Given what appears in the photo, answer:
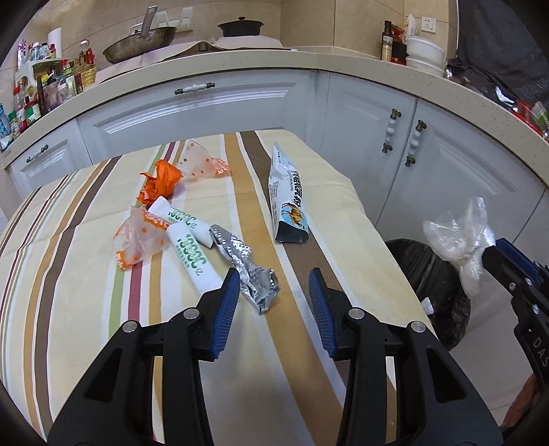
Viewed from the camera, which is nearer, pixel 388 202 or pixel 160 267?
pixel 160 267

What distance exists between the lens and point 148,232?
15.2cm

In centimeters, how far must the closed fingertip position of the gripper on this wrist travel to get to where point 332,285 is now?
5.0

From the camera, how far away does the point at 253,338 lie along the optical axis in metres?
0.12

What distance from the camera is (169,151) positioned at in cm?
33.1

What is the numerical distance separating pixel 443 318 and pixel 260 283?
45.1cm

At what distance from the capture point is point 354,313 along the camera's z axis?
0.08m

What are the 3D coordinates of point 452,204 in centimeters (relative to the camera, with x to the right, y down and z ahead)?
(37.9, -3.7, 33.7)

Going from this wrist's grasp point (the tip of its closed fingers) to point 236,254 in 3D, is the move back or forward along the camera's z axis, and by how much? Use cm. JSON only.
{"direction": "forward", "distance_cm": 2.3}

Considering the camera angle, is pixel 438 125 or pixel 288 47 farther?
pixel 288 47

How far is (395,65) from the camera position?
12.35 inches

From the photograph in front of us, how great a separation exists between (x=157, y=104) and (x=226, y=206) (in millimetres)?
500

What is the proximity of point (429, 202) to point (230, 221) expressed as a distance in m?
0.45

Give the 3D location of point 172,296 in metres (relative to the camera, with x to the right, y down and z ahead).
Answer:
(-0.078, 0.056, 0.141)

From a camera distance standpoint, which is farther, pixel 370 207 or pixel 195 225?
pixel 370 207

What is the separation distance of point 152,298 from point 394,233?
58.8 centimetres

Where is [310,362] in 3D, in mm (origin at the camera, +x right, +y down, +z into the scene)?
(22, 88, 111)

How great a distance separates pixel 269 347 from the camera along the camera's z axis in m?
0.12

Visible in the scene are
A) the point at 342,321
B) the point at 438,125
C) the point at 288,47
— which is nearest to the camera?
the point at 342,321

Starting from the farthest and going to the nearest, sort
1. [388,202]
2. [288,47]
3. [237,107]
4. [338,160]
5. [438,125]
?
[288,47], [338,160], [237,107], [388,202], [438,125]

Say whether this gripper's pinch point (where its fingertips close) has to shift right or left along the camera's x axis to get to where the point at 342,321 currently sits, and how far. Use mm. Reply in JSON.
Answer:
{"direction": "right", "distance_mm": 28}

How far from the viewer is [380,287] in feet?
0.49

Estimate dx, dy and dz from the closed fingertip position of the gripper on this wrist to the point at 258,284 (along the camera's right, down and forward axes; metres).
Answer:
(-0.011, 0.007, 0.006)

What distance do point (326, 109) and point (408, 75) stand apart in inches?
14.33

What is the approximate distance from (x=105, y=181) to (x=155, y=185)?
0.551ft

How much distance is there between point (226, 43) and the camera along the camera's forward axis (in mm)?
518

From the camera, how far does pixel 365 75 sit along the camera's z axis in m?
0.41
